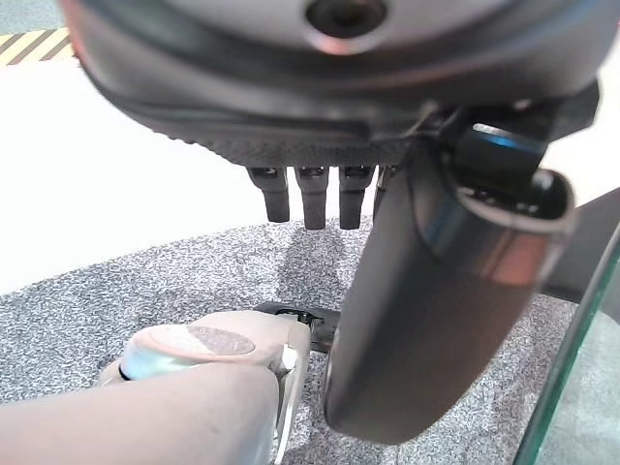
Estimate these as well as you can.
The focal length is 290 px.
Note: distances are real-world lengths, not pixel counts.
Between point (x=288, y=279) and point (x=265, y=289), how far is it? Tell me briefly. -> Just about 3.8 cm.
From where this photo was taken, how far away is point (x=482, y=185)? Tell me briefly. -> 5.7 cm.
From where this photo was taken, how far away is point (x=384, y=434)? Tell me briefly. -> Maybe 9.2 cm.
How much distance separates the camera from point (x=178, y=322)? Tell me briefly. -> Somewhere near 44.3 cm.
Tell me the distance between the camera and point (x=46, y=325). Tell me briefly. -> Approximately 40.7 cm.
